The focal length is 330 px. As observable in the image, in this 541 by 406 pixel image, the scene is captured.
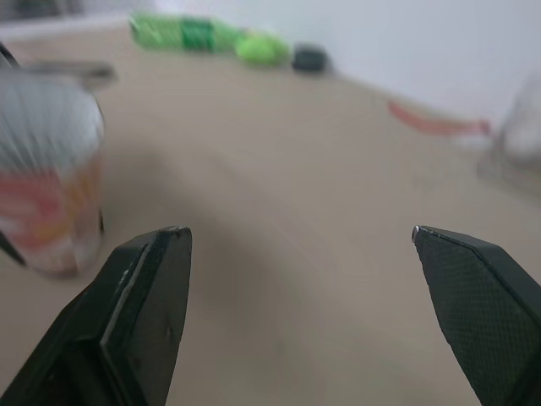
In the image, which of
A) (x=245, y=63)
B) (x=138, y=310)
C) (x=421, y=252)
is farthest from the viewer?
(x=245, y=63)

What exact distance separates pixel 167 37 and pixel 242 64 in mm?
167

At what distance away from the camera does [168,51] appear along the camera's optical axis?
0.691 meters

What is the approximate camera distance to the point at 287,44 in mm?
726

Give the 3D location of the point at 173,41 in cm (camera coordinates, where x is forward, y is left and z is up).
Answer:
(68.7, 20.3, 33.4)

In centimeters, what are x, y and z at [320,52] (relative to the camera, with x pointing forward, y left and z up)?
(65.7, -9.8, 29.6)

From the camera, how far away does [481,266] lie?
7.0 centimetres

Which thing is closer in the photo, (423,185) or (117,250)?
(117,250)

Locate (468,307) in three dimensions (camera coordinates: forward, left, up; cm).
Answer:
(7.4, -4.5, -2.4)

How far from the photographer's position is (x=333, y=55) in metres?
0.672

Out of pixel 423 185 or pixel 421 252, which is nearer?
pixel 421 252

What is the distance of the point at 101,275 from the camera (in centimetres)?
6.5

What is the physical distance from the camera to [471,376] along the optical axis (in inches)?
2.88

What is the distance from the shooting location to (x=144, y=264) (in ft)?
0.222

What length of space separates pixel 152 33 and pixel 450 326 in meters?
0.763

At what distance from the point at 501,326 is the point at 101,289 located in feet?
0.252

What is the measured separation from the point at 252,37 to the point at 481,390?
2.323 ft

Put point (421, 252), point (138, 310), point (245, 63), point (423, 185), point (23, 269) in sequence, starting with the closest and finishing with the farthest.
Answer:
point (138, 310)
point (421, 252)
point (23, 269)
point (423, 185)
point (245, 63)

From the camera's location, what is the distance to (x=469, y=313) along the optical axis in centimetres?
7.4

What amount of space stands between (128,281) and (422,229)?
0.266ft

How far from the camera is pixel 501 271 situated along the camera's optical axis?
0.067m

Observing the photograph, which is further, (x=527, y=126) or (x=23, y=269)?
(x=527, y=126)
